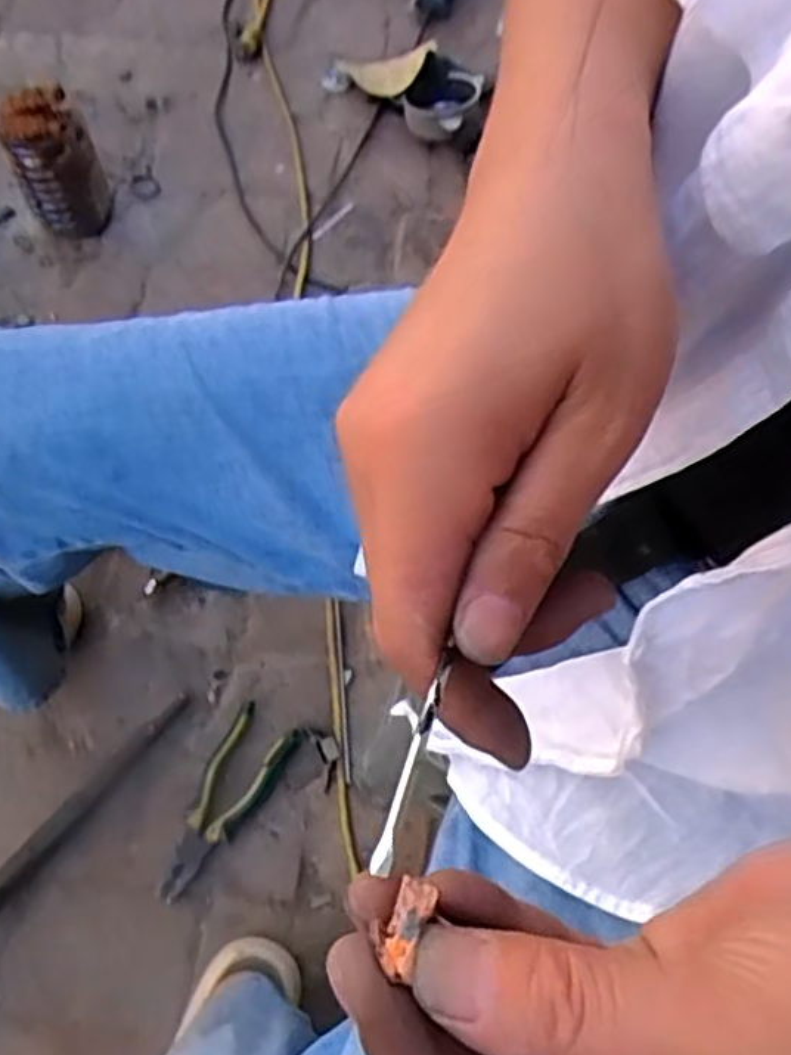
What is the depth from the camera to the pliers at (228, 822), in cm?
81.8
